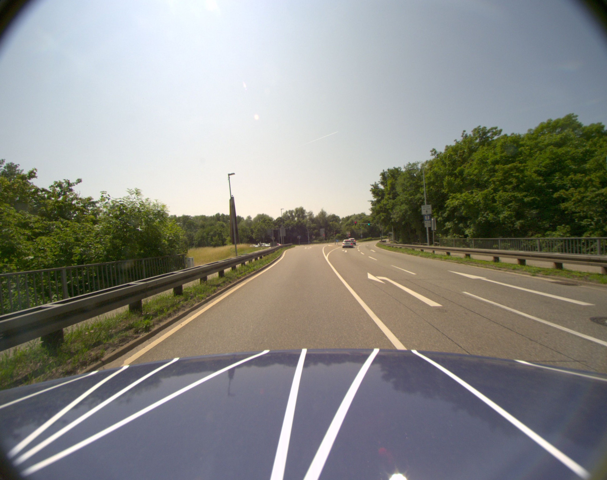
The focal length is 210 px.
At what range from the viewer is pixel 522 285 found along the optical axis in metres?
6.93

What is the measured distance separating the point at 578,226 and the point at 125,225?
77.5 feet

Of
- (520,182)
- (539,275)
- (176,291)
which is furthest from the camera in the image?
(520,182)

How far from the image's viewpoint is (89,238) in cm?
748

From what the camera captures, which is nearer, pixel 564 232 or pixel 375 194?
pixel 564 232

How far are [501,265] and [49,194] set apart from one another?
2117cm

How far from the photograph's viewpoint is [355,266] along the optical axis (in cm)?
1274

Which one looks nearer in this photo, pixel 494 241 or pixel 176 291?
pixel 176 291

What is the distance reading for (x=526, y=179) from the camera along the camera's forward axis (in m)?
15.8

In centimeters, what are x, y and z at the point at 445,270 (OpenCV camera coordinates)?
(683, 136, 1030)

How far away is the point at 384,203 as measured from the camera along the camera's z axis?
33225mm

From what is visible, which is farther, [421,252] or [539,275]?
[421,252]

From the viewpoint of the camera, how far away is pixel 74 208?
959cm

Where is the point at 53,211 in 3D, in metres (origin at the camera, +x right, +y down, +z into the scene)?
(-10.69, -1.31, 9.06)

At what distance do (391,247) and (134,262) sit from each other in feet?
88.4

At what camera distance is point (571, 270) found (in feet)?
26.8

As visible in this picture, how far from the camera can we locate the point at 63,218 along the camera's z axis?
942cm

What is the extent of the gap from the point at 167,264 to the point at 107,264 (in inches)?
87.5

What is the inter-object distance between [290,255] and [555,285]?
1820cm

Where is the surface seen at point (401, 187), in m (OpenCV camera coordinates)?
(12.10, -6.87, 26.71)

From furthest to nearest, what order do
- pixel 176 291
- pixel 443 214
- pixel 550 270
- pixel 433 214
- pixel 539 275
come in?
pixel 433 214, pixel 443 214, pixel 550 270, pixel 539 275, pixel 176 291

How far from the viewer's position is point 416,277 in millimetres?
8845

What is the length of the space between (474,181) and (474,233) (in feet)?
28.8
